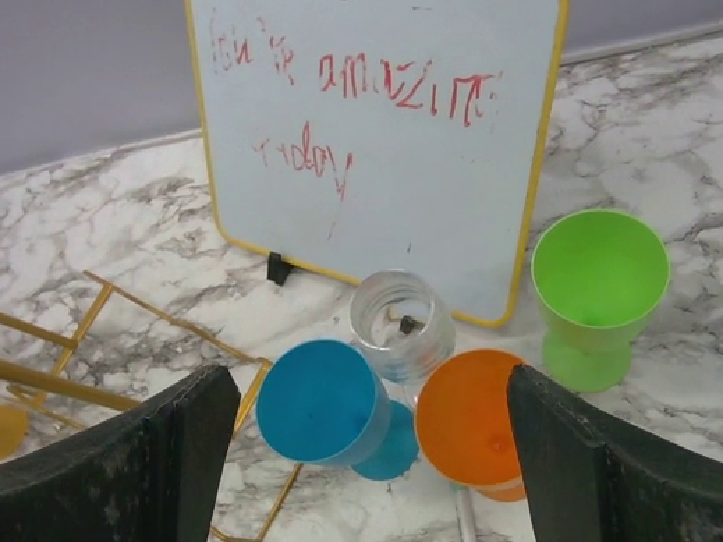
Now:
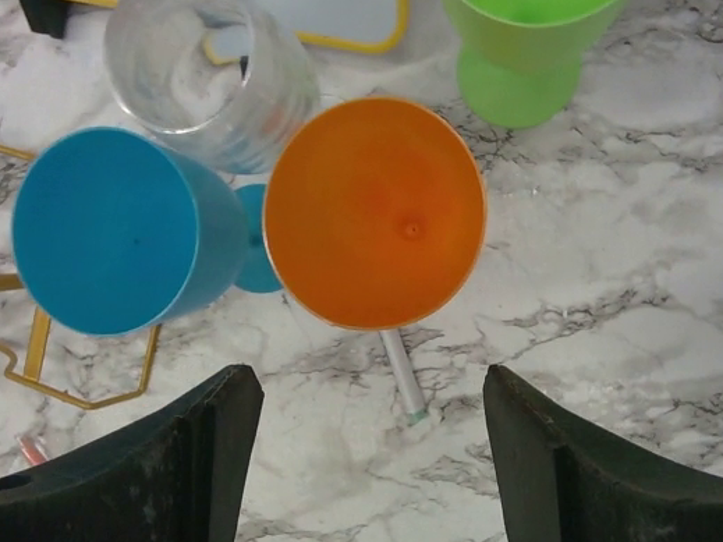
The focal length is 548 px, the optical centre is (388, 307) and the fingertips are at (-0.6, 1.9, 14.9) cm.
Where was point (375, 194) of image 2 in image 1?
[479, 414]
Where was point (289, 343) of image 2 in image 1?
[385, 525]
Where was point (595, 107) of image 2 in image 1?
[641, 387]
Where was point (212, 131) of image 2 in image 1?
[391, 352]
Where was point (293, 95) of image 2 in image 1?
[442, 345]
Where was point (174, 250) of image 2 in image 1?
[342, 424]
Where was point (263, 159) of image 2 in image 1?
[410, 377]
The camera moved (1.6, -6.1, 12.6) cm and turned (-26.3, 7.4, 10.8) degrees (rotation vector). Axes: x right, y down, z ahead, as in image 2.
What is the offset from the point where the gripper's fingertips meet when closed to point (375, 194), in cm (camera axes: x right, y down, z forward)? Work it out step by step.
Match in image 1: (479, 414)
Lens distortion: small
With the camera's turn undone = (479, 414) rotated by (26.3, -7.4, -10.8) degrees = (402, 146)
Shift in y = 146 - 194 = -48 px
Pixels from centre = 146 - 307 = -161 px
Depth = (focal length × move down - pixels from centre × move ahead) / shift = (548 × (-6.1) - (-161) × 12.6) / (-48) = (-3342.8 - (-2028.6)) / (-48) = -1314.2 / (-48) = 27.4 cm
Right of the camera = (x - centre x) × depth / focal length = (375 - 388) × 27.4 / 548 = -0.7 cm
Down from the camera = (y - centre y) × depth / focal length = (194 - 307) × 27.4 / 548 = -5.6 cm
Offset = (right, down, depth) - fingertips = (-0.7, -5.6, 27.4) - (-0.6, 1.9, 14.9) = (-0.1, -7.5, 12.5) cm
Would the fingertips close on that exact spot? no
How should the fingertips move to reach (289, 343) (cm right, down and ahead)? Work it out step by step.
Match in image 1: (385, 525)
Lens distortion: small
With the camera's turn undone = (385, 525) rotated by (26.3, -7.4, -10.8) degrees = (331, 268)
Shift in y = 268 - 343 = -75 px
Pixels from centre = 268 - 307 = -39 px
Depth = (focal length × move down - pixels from centre × move ahead) / shift = (548 × (-6.1) - (-39) × 12.6) / (-75) = (-3342.8 - (-491.4)) / (-75) = -2851.4 / (-75) = 38.0 cm
Right of the camera = (x - centre x) × depth / focal length = (289 - 388) × 38.0 / 548 = -6.9 cm
Down from the camera = (y - centre y) × depth / focal length = (343 - 307) × 38.0 / 548 = 2.5 cm
Offset = (right, down, depth) - fingertips = (-6.9, 2.5, 38.0) - (-0.6, 1.9, 14.9) = (-6.3, 0.6, 23.1) cm
Would the fingertips close on that exact spot? no
